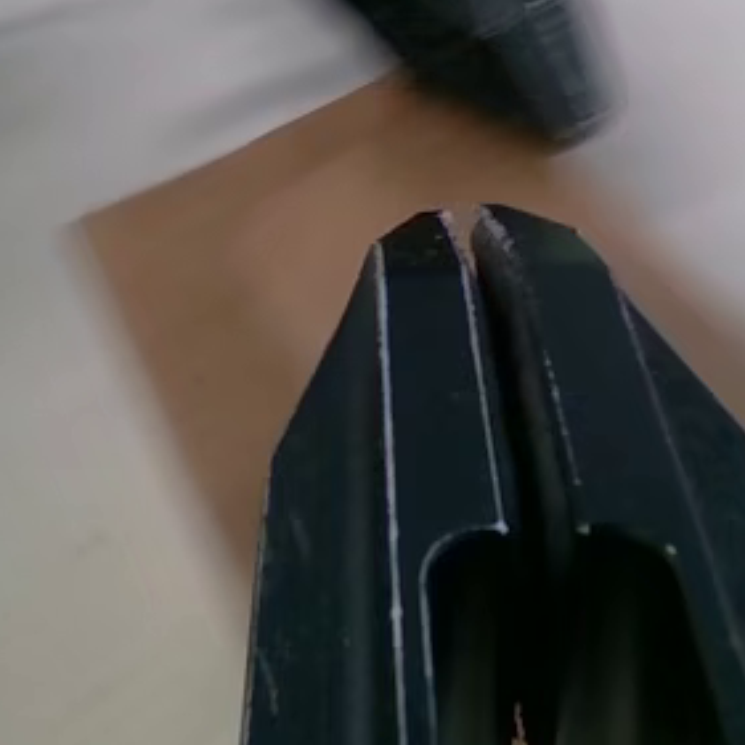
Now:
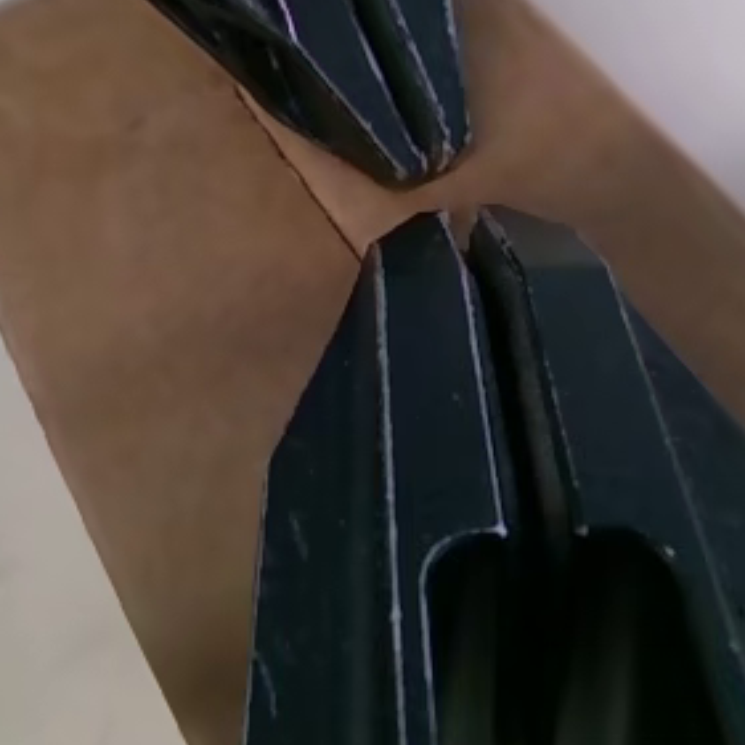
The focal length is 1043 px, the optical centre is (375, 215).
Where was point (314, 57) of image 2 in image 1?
moved
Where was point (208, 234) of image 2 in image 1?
hidden
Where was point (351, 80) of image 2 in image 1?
moved
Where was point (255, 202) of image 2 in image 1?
hidden
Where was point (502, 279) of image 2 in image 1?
on the gripper
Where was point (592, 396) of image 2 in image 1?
on the gripper
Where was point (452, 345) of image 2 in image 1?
on the gripper
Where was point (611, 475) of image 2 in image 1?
on the gripper
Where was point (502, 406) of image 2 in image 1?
on the gripper
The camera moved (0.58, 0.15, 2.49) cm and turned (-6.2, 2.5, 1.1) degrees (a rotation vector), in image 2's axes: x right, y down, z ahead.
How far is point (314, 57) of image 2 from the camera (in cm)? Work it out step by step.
Match in image 1: it moved, so can't triangulate
Estimated depth ~ 9.8 cm
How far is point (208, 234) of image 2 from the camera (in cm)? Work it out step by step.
Match in image 1: hidden, so can't triangulate
Estimated depth ~ 10.9 cm
